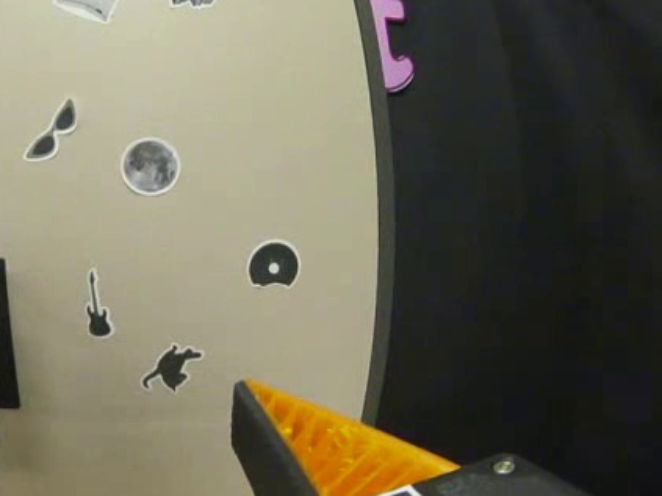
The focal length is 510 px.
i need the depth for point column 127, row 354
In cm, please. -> Somewhere near 38.9cm.
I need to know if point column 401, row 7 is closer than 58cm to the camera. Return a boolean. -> false
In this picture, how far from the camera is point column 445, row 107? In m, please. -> Roughly 1.062m from the viewpoint.
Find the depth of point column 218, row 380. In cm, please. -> 42.4cm from the camera.
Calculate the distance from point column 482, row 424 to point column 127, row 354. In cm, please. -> It's about 108.5cm.
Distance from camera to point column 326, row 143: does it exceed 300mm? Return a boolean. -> true
